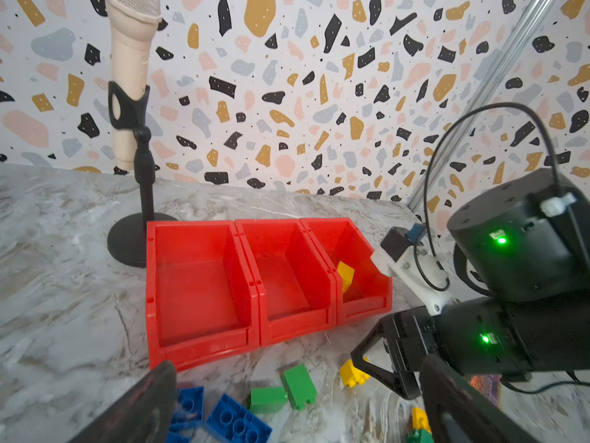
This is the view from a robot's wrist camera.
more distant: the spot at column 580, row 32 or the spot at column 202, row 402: The spot at column 580, row 32.
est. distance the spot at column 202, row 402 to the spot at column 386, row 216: 0.645 meters.
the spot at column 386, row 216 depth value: 0.745 meters.
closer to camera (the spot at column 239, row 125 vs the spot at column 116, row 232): The spot at column 116, row 232.
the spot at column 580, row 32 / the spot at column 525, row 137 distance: 0.201 meters.
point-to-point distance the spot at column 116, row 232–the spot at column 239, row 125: 0.320 meters.
